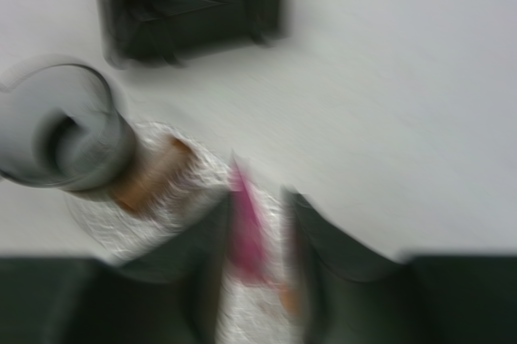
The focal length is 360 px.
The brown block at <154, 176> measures 0.8 inches across.
